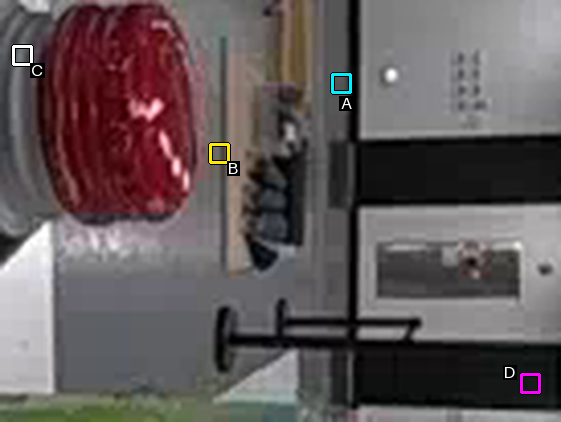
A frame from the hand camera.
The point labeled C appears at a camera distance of 0.15 metres.
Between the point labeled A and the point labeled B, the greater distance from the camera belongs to the point labeled A.
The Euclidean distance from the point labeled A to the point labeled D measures 4.01 metres.
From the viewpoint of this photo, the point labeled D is 10.13 metres away.
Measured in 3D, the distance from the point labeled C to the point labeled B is 4.50 metres.
